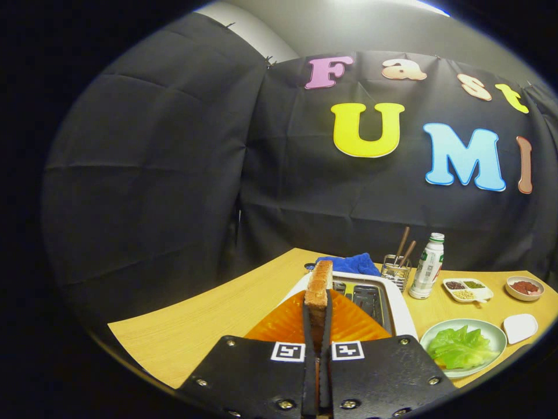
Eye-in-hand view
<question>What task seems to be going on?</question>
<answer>Handling bread at a toaster</answer>
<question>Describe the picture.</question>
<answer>A gripper holds a slice of bread over a white toaster on a wooden table set with lettuce, small dishes and a bottle, in front of a black cloth with colourful letters.</answer>
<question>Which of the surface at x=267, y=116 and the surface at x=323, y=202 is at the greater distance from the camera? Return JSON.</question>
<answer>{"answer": "surface at x=267, y=116"}</answer>
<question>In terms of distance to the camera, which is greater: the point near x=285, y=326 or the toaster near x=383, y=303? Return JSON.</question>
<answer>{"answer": "toaster"}</answer>
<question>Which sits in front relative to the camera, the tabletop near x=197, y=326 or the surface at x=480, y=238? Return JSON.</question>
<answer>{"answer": "tabletop near x=197, y=326"}</answer>
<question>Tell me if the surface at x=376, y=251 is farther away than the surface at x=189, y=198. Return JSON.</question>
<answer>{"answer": false}</answer>
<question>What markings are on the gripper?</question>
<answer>It has two square black-and-white markers.</answer>
